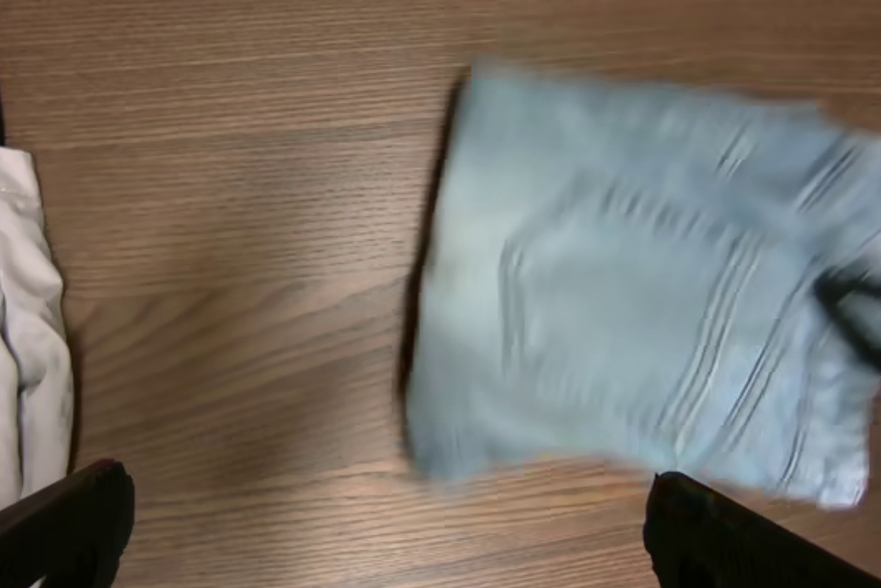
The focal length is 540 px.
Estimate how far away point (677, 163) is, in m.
0.34
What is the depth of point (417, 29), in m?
0.33
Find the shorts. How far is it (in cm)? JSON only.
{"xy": [641, 316], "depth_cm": 34.5}
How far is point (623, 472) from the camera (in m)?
0.37
